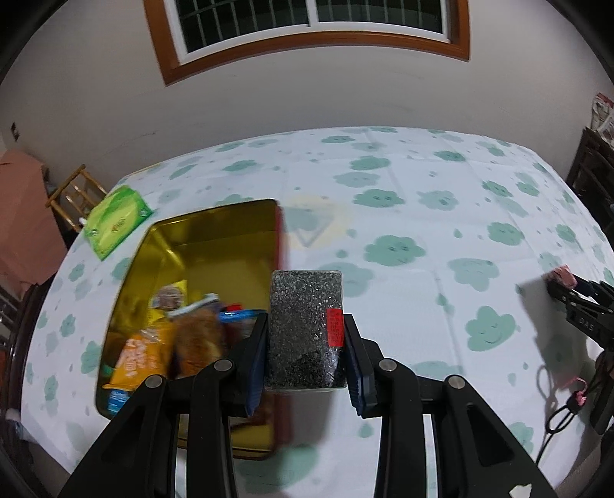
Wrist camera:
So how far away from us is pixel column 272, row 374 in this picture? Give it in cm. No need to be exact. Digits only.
9

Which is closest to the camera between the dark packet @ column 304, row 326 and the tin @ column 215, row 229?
dark packet

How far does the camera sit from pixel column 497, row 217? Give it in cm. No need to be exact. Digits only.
25

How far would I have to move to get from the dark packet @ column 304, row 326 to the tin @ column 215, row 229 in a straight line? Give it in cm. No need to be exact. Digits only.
21

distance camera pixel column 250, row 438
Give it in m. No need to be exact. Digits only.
0.14

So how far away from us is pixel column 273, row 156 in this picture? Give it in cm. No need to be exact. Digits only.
41

